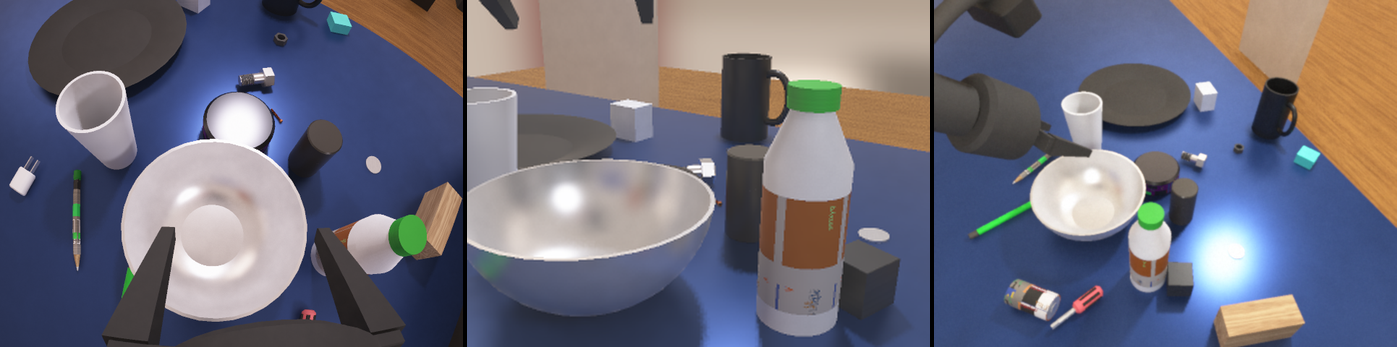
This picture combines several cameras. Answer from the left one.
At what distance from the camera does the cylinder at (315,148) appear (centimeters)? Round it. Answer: About 29 cm.
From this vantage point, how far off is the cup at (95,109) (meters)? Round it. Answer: Looks like 0.28 m.
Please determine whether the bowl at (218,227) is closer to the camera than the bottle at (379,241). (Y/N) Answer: N
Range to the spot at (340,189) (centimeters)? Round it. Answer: 35 cm or so.
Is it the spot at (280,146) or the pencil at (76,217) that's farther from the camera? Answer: Looks like the spot at (280,146).
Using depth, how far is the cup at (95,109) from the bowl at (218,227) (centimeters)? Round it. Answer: Around 19 cm.
